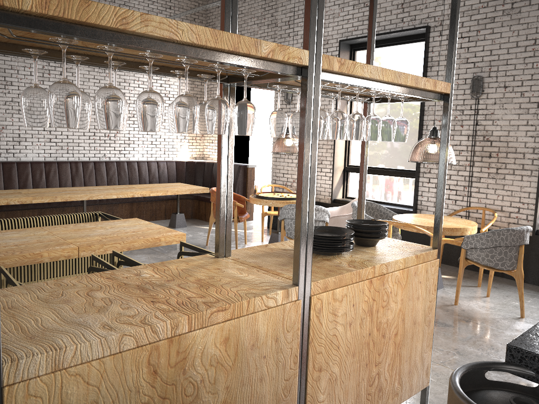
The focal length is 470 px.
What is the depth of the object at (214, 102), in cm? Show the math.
Edge pixels: (217, 63), (216, 134)
Actual size ≈ 27.9 cm
Size in pixels = sqrt((217 - 216)^2 + (134 - 63)^2) = 71 px
Depth = focal length * actual size / size in pixels = 470 * 27.9 / 71 = 184.7 cm
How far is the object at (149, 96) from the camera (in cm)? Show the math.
Edge pixels: (150, 52), (149, 131)
Actual size ≈ 28.3 cm
Size in pixels = sqrt((150 - 149)^2 + (131 - 52)^2) = 79 px
Depth = focal length * actual size / size in pixels = 470 * 28.3 / 79 = 168.4 cm
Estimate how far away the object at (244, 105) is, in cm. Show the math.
Edge pixels: (244, 68), (244, 135)
Actual size ≈ 28.1 cm
Size in pixels = 135 - 68 = 67 px
Depth = focal length * actual size / size in pixels = 470 * 28.1 / 67 = 197.1 cm
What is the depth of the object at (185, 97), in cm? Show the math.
Edge pixels: (186, 57), (185, 133)
Actual size ≈ 28.2 cm
Size in pixels = sqrt((186 - 185)^2 + (133 - 57)^2) = 76 px
Depth = focal length * actual size / size in pixels = 470 * 28.2 / 76 = 174.4 cm
